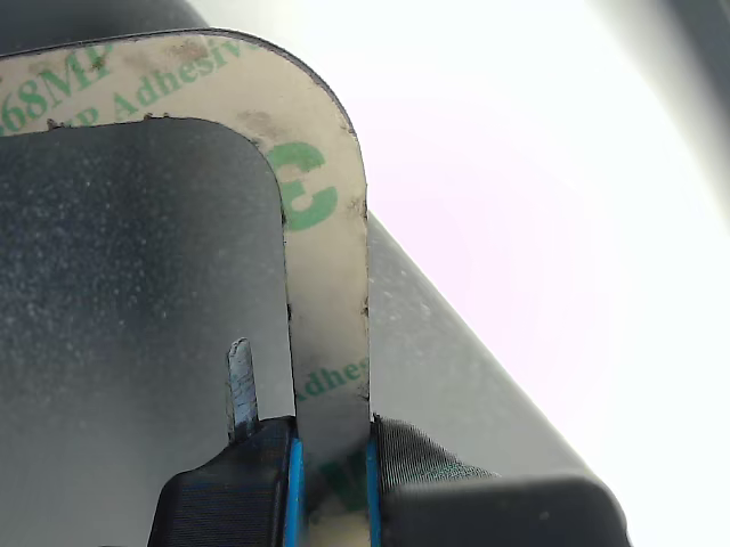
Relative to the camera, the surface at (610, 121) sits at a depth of seventeen centimetres.
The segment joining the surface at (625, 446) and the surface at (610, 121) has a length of ten centimetres.
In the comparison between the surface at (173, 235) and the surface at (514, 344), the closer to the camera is the surface at (173, 235).
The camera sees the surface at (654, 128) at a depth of seventeen centimetres.
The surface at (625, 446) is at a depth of twenty-three centimetres.
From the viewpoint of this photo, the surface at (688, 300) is twenty centimetres away.
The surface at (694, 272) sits twenty centimetres from the camera.
